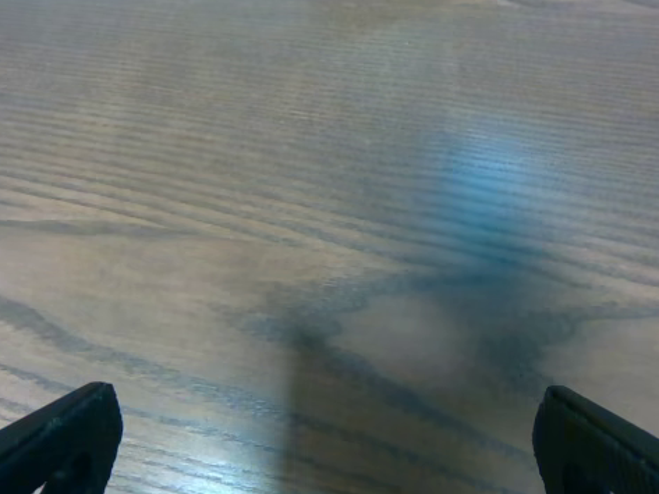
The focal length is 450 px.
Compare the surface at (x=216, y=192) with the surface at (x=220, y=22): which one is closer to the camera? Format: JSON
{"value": "surface at (x=216, y=192)"}

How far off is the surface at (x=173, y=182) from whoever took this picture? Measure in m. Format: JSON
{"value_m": 0.241}

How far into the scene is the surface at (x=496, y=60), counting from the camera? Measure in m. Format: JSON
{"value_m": 0.260}

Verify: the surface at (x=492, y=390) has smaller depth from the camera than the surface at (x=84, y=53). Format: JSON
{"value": true}

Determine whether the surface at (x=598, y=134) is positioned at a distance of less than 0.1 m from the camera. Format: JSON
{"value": false}

